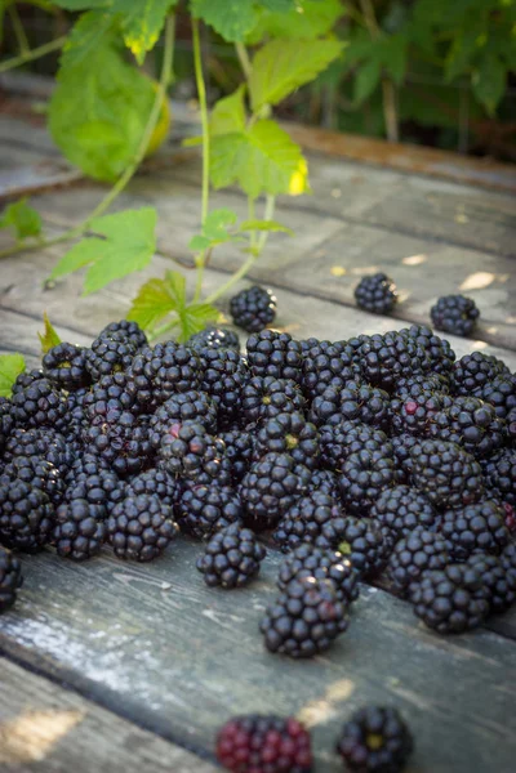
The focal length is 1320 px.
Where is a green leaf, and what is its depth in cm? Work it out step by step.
Position in the image: (112, 249)
Opposite edges: (50, 278), (156, 219)
Span in pixels = √((156 − 50)² + (278 − 219)²) = 121 px
Physical span ≈ 4.7 cm
Distance from the camera = focal length × physical span / span in pixels = 1320 × 4.7 / 121 = 51.3 cm
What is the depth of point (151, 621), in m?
0.376
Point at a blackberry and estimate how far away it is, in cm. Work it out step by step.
Position in the image: (305, 619)
Opposite edges: (266, 646), (337, 594)
Span in pixels = √((337 − 266)² + (646 − 594)²) = 88 px
Physical span ≈ 2.4 cm
Distance from the camera = focal length × physical span / span in pixels = 1320 × 2.4 / 88 = 36.0 cm
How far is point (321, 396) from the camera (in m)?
0.421
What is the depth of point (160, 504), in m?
0.392
